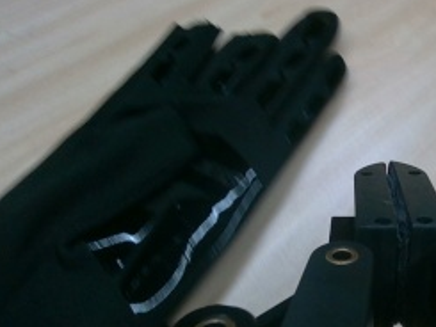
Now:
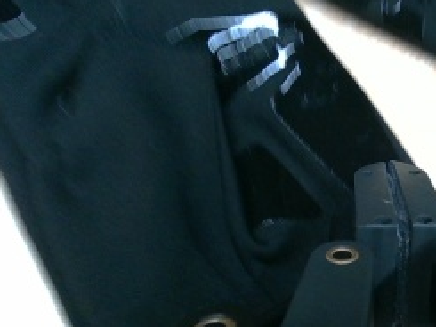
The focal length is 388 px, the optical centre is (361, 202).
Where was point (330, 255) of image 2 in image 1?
on the gripper
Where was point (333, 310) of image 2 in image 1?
on the gripper
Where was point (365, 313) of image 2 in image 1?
on the gripper
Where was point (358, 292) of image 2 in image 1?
on the gripper
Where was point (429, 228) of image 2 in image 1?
on the gripper
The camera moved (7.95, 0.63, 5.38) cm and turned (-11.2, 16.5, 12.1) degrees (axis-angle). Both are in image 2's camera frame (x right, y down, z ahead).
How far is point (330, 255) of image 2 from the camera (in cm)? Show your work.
Match in image 1: it moves with the camera, so can't triangulate
Depth by eye ~ 7.8 cm
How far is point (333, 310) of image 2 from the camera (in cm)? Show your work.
Match in image 1: it moves with the camera, so can't triangulate
Depth by eye ~ 6.2 cm
